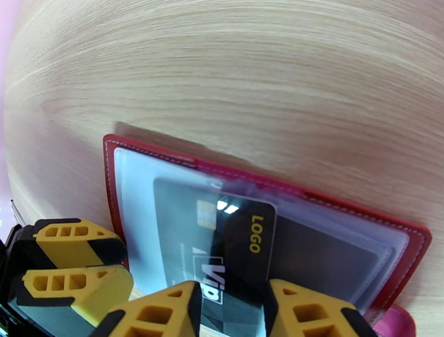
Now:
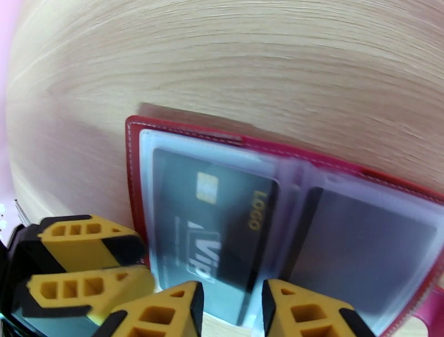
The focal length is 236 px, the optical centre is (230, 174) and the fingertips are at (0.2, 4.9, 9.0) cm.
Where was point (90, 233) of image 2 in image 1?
[78, 235]
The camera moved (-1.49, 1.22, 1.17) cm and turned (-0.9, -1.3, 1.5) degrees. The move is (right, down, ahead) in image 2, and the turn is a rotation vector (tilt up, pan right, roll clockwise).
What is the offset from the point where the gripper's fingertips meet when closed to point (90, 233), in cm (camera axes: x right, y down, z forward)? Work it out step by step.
Same point in image 1: (78, 235)
Lens distortion: small
Corrected for the turn = (78, 235) rotated by (0.9, 1.3, -1.5) degrees = (88, 234)
Shift in x = 88 - 90 = -2 px, too small to triangulate
Depth ~ 11.5 cm
Right of the camera ~ -8.3 cm
Down from the camera ~ 3.5 cm
Offset = (right, down, depth) - fingertips = (-8.3, 3.5, 11.5) - (0.2, 4.9, 9.0) = (-8.5, -1.4, 2.5) cm
If I closed now, would that point be between the fingertips? no
